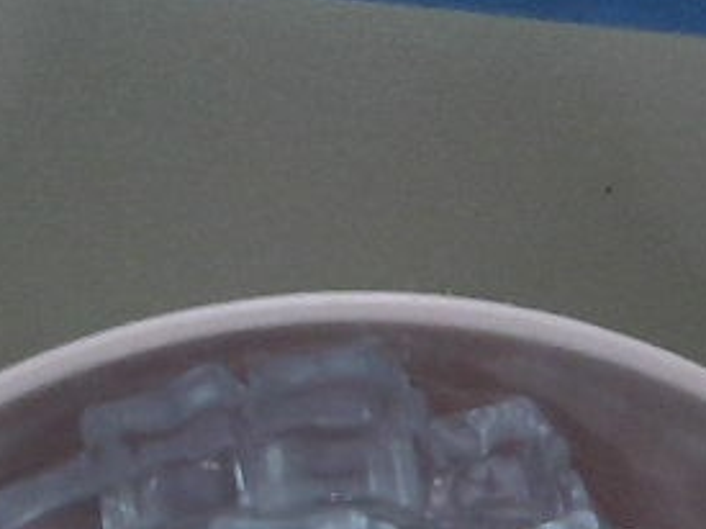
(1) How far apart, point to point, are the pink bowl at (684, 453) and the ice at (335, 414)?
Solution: approximately 50 mm
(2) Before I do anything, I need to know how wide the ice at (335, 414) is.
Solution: approximately 26 mm
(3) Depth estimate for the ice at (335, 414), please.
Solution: approximately 178 mm
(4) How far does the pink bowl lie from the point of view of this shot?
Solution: approximately 169 mm
